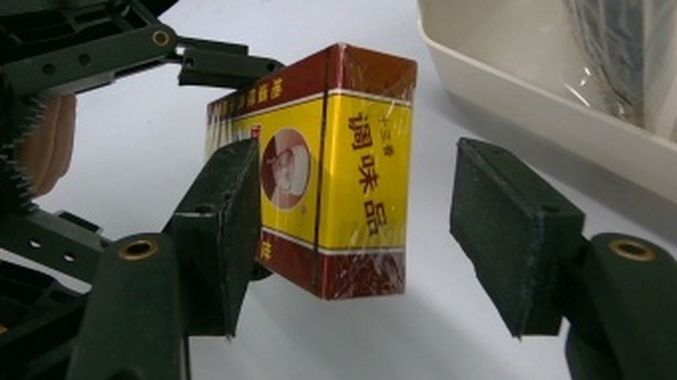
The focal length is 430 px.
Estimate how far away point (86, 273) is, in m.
0.127
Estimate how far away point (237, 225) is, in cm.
7.4
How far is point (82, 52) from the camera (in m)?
0.128
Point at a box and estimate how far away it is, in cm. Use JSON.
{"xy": [329, 193], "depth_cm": 9.7}
